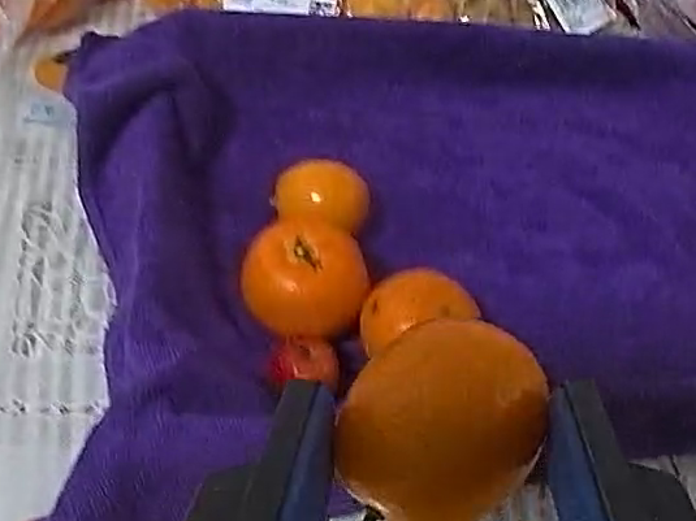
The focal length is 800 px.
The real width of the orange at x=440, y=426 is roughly 3.1 cm.
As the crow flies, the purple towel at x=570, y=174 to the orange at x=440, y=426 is 26.0 cm.
